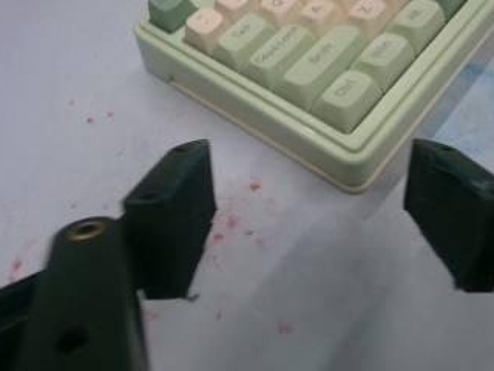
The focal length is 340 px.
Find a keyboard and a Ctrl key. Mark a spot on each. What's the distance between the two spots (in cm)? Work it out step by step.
Keyboard: at (326, 73), depth ≈ 12.8 cm
Ctrl key: at (346, 101), depth ≈ 11.9 cm
Difference in the image plane ≈ 1.4 cm
Depth difference = 12.8 − 11.9 = 0.9 cm
Distance = √(difference in the image plane² + depth difference²) = √(1.4² + 0.9²) = 1.7 cm
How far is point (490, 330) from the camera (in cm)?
10.2
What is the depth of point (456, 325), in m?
0.10
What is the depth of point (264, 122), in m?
0.14
